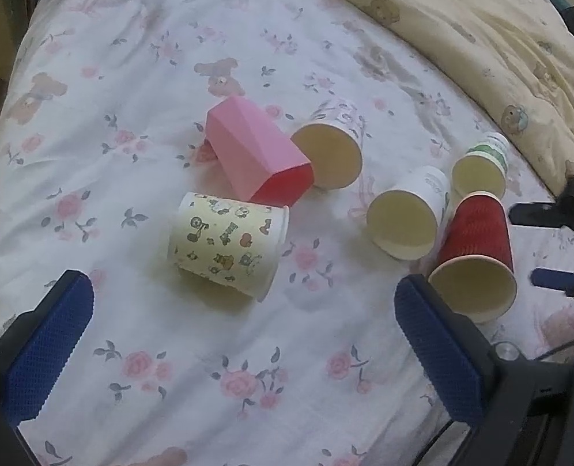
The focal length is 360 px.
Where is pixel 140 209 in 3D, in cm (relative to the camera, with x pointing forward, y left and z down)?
(26.2, 11.4, -1.6)

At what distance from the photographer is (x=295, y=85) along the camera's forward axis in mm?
398

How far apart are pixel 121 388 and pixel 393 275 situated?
248 mm

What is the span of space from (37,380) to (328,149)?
0.923 ft

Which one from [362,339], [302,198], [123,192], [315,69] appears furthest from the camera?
[315,69]

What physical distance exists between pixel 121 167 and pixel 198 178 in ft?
0.225

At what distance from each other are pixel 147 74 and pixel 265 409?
0.330 metres

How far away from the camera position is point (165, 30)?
0.357 meters

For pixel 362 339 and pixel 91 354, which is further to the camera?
pixel 362 339

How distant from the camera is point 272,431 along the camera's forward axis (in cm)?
22.3

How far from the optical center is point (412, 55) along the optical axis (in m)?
0.507

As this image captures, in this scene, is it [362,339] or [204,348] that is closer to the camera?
[204,348]

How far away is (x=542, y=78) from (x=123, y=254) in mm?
812

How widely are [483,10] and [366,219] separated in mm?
685

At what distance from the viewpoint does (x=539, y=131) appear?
456mm

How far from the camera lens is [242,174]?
26.8cm

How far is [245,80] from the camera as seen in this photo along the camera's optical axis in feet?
1.223

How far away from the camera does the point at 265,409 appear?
0.755ft

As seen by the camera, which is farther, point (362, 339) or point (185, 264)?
point (362, 339)

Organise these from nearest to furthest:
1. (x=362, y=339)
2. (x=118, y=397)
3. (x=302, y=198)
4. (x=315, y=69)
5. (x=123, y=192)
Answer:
(x=118, y=397) → (x=123, y=192) → (x=362, y=339) → (x=302, y=198) → (x=315, y=69)

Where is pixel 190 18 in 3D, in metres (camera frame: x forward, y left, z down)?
(0.382, 0.119, -0.273)

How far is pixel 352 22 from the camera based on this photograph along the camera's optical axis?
51.0 cm

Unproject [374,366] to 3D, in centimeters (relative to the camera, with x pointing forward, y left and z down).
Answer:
(27.6, -7.4, 11.3)
